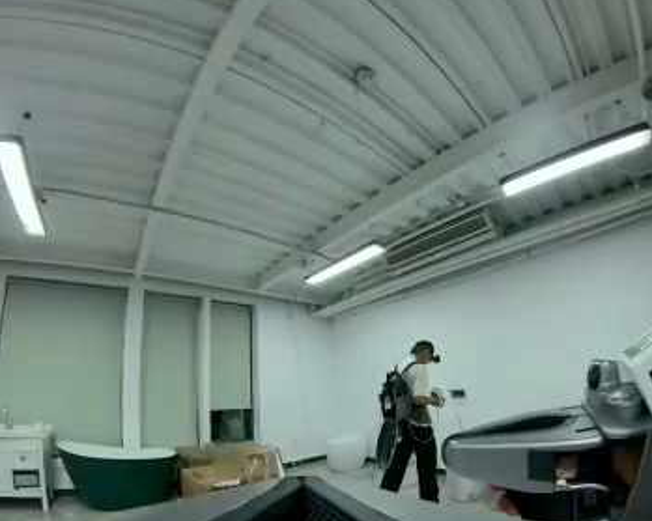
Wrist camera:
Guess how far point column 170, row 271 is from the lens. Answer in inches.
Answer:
Somewhere near 130.8 in.
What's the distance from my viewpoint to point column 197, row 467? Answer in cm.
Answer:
About 200.8 cm from the camera.
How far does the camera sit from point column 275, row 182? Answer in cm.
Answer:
238.4 cm or so.
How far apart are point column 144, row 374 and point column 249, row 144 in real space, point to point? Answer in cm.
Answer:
Roughly 289.2 cm in a straight line.
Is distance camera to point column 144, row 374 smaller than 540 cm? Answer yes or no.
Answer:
yes
